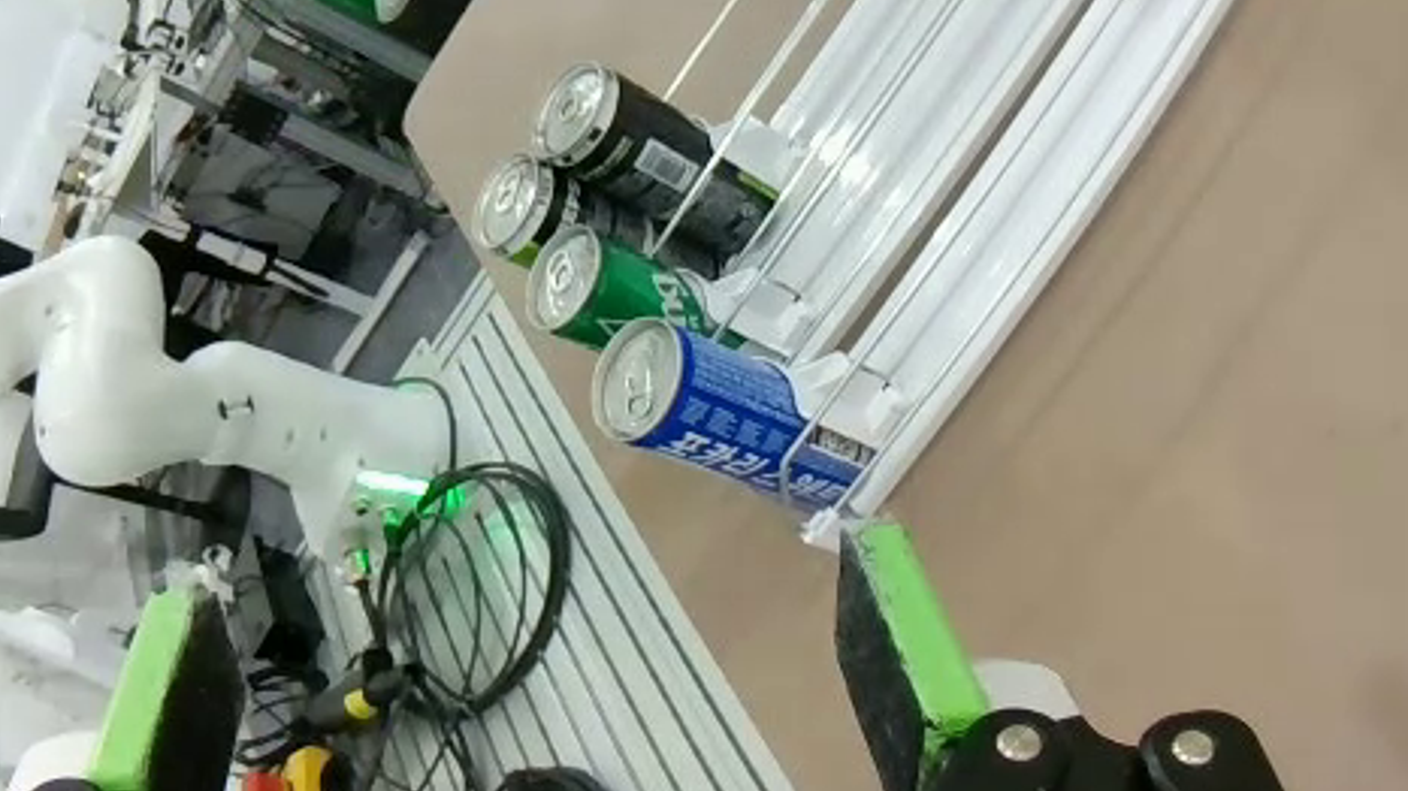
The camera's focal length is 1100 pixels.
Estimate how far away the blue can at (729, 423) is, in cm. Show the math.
True size ≈ 5.0 cm
Edges: (712, 469), (756, 357)
Size in pixels = sqrt((756 - 712)^2 + (469 - 357)^2) = 120 px
Depth = focal length * true size / size in pixels = 1100 * 5.0 / 120 = 45.8 cm
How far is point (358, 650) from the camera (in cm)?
103.2
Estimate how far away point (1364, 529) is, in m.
0.323
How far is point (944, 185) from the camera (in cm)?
52.2
